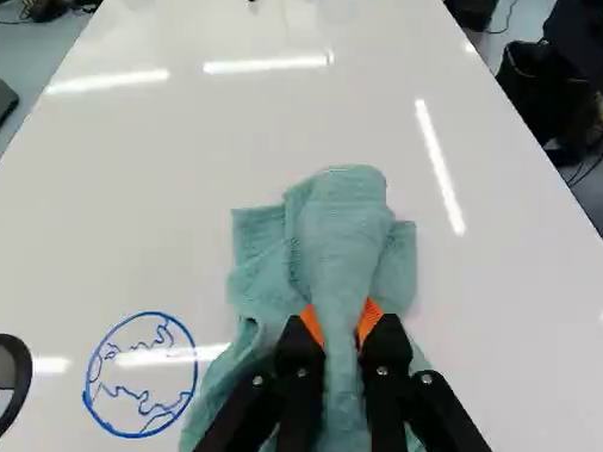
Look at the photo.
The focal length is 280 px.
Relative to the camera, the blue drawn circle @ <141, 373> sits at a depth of 20.7 cm.
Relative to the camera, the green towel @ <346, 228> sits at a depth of 19.1 cm.
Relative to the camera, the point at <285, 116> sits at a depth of 35.4 cm.
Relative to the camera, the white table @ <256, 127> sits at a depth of 34.8 cm.
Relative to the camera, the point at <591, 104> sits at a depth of 108.3 cm.
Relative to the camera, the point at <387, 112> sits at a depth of 33.8 cm.
